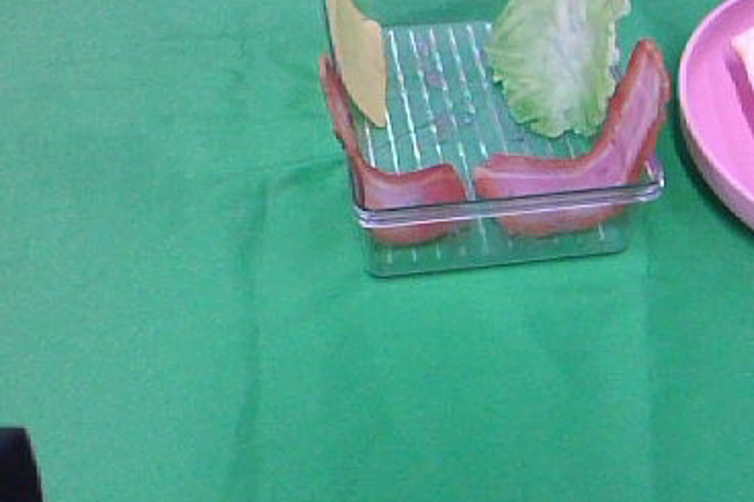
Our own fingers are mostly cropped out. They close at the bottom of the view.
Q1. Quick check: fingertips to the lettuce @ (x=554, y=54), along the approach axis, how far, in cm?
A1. About 39.1cm

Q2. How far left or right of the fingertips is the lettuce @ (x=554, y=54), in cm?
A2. Right by 6.2cm

